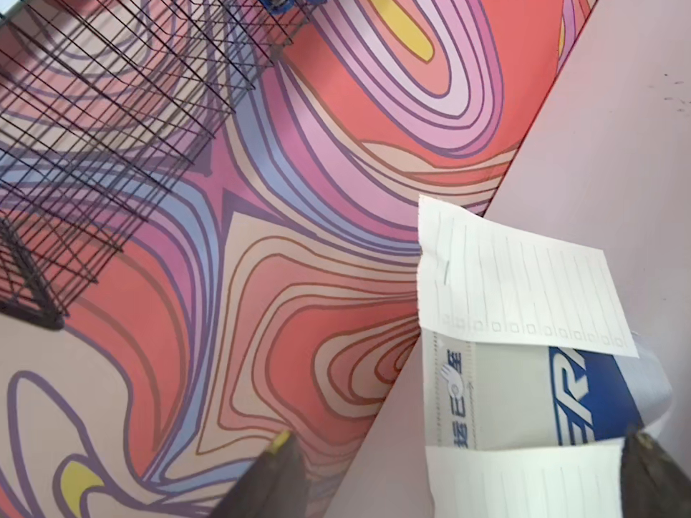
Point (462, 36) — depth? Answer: approx. 0.514 m
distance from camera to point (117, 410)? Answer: approx. 0.420 m
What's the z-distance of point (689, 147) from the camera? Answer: approx. 0.433 m
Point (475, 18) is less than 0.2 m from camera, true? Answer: nope
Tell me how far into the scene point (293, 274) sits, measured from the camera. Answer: approx. 0.476 m
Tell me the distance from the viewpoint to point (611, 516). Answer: approx. 0.215 m
